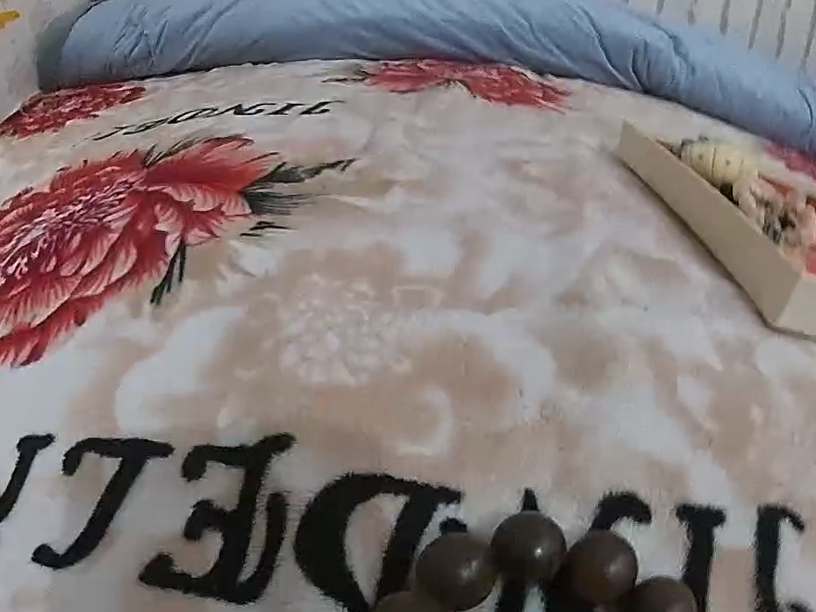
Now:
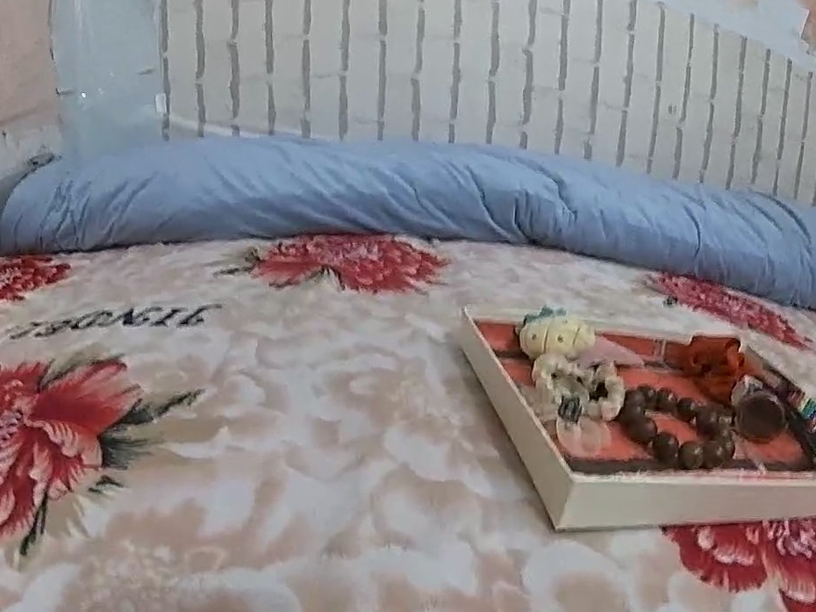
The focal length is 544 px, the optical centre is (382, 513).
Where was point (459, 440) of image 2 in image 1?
[659, 228]
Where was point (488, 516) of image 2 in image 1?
[709, 300]
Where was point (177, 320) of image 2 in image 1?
[298, 110]
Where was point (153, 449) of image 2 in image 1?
[316, 199]
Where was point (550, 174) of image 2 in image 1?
[664, 29]
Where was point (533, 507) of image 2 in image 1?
[744, 302]
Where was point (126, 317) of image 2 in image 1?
[235, 109]
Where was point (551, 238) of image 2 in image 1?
[667, 89]
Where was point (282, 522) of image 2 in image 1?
[500, 271]
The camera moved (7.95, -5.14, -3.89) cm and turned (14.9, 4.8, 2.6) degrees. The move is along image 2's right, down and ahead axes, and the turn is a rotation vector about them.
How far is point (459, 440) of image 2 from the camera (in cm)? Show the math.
Same point in image 1: (659, 228)
Lens distortion: too large to triangulate
Depth ≈ 33.2 cm
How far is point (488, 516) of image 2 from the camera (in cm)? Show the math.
Same point in image 1: (709, 300)
Lens distortion: too large to triangulate
Depth ≈ 28.5 cm
